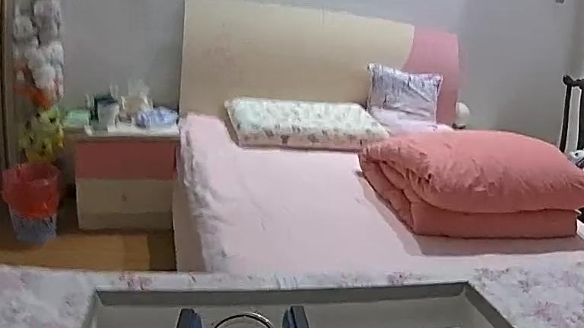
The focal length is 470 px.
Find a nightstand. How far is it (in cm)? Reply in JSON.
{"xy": [122, 165], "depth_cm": 197.2}
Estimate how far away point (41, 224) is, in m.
1.89
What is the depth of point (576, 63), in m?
2.55
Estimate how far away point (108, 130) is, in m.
1.94
